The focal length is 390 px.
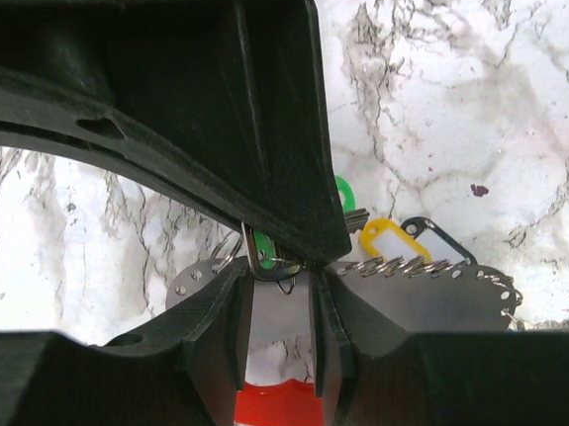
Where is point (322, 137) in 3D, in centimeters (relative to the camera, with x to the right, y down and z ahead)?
(1.1, -2.3, 11.7)

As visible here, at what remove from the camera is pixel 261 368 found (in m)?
0.21

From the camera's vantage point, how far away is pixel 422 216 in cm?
22.2

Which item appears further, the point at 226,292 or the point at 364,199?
the point at 364,199

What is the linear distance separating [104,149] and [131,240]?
0.18 m

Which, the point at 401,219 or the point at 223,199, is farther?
the point at 401,219

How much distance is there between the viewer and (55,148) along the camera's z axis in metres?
0.10

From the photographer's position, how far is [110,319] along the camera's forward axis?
0.25 m

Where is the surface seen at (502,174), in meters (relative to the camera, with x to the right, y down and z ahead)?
(0.126, -0.022, 0.220)

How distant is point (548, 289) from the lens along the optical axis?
192mm

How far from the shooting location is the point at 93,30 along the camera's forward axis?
8.0 centimetres

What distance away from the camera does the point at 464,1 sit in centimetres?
27.1

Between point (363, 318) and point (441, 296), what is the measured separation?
117mm

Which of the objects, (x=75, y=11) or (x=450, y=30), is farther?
(x=450, y=30)

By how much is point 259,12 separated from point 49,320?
0.25 m

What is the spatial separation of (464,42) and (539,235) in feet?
0.46

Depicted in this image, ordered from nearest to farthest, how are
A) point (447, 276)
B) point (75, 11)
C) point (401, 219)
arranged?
point (75, 11), point (447, 276), point (401, 219)

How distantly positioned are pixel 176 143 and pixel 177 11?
0.03 m

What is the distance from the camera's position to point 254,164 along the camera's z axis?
0.356ft

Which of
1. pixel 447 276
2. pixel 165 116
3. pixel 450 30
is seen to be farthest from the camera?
pixel 450 30

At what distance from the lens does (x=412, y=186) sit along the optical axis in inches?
9.07

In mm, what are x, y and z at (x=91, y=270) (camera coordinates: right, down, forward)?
(-130, 39, 263)

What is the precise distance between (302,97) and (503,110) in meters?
0.18
